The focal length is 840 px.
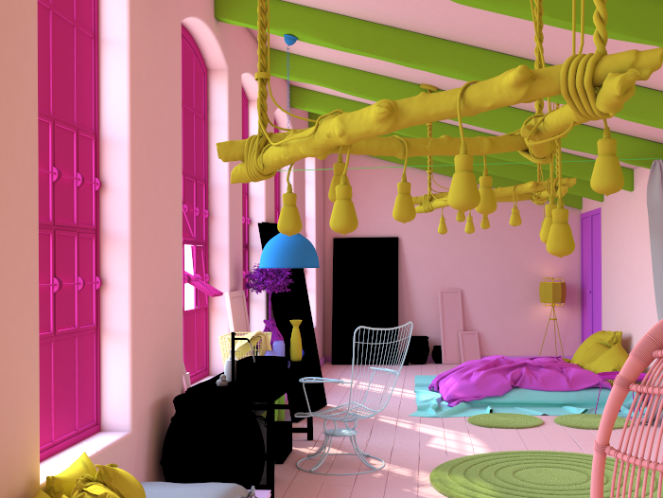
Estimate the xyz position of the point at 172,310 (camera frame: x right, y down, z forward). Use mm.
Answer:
(-1126, 434, 5989)

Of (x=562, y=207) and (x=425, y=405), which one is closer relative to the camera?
(x=562, y=207)

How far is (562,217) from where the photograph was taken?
298cm

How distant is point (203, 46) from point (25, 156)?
3920mm

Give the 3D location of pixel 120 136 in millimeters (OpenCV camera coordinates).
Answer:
(-1289, -685, 5194)

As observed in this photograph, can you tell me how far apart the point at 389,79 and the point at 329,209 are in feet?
19.5

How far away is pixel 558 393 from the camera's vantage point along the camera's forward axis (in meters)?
9.94

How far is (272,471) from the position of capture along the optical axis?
6086mm

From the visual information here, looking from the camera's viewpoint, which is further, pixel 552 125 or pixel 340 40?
pixel 340 40

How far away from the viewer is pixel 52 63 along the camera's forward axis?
181 inches

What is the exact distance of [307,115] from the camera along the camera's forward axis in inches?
512

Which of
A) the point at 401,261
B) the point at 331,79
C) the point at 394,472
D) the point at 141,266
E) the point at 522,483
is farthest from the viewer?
the point at 401,261

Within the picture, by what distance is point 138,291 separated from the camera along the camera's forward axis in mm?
5288

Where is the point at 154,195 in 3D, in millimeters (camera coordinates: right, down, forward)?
(-1173, -354, 5622)

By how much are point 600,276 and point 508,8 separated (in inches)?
338

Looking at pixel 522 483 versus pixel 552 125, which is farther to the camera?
pixel 522 483

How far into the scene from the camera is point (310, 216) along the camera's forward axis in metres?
13.9

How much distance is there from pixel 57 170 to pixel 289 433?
387 centimetres

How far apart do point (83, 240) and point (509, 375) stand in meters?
6.44

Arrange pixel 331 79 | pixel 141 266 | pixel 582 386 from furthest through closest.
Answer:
1. pixel 582 386
2. pixel 331 79
3. pixel 141 266

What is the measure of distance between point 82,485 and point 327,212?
11300mm

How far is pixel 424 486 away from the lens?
645 cm

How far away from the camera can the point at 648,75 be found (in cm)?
233
